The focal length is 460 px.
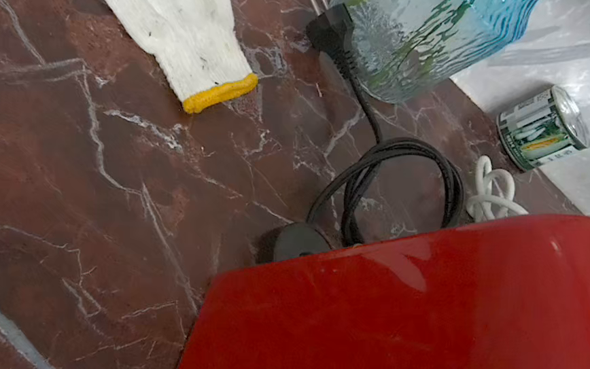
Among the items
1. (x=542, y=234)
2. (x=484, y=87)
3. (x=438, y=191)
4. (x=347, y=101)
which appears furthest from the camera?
(x=484, y=87)

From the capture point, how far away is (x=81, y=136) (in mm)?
244

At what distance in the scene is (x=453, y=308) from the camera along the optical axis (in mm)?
167

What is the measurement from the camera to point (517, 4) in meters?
0.393

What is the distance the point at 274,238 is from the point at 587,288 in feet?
0.605

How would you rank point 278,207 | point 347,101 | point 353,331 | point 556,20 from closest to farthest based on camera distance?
point 353,331 → point 278,207 → point 347,101 → point 556,20

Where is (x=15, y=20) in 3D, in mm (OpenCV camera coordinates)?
(-159, -88, 235)

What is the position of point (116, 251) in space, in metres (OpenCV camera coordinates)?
(-0.099, 0.035, 0.240)

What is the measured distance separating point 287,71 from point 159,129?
0.143 meters

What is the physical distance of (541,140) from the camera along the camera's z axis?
0.596 m

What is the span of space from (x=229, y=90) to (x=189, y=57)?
0.034 m

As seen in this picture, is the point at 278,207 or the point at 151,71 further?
the point at 278,207

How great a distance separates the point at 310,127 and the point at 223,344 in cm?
20.2

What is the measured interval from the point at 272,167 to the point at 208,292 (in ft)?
0.358

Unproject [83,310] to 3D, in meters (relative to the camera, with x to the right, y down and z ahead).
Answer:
(-0.109, 0.061, 0.218)

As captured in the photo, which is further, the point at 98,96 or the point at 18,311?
the point at 98,96

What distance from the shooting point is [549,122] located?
1.926ft

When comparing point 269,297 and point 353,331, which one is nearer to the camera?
point 353,331

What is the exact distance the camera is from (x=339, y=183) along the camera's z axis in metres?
0.343

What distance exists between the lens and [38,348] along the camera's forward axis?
0.648 feet

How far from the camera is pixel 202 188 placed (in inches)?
11.54

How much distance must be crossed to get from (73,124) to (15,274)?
86mm

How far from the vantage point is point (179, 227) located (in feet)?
0.895
